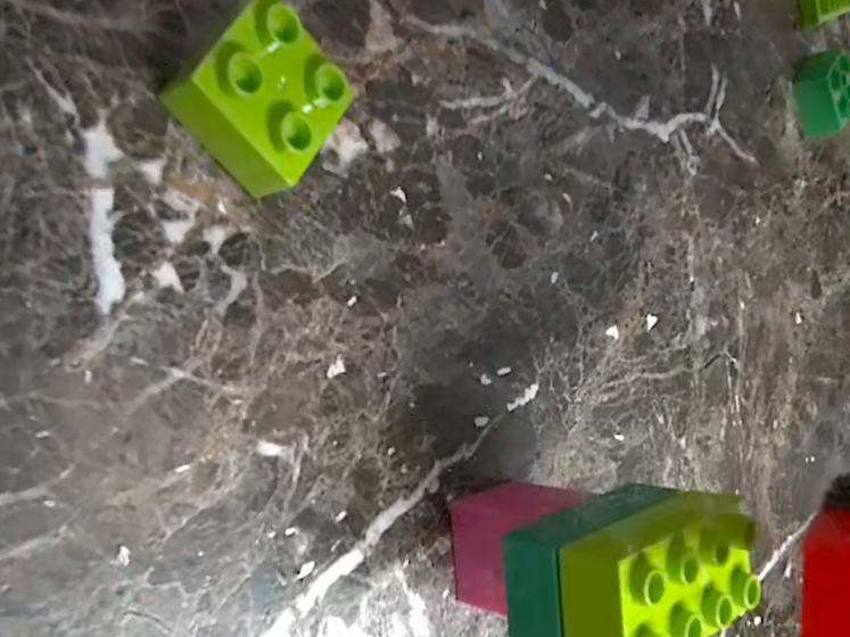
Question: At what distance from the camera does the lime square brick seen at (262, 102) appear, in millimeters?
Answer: 178 mm

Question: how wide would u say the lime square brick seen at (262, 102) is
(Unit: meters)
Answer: 0.04 m

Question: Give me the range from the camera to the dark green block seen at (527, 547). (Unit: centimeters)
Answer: 20 cm

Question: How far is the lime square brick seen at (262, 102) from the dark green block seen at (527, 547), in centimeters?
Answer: 12 cm

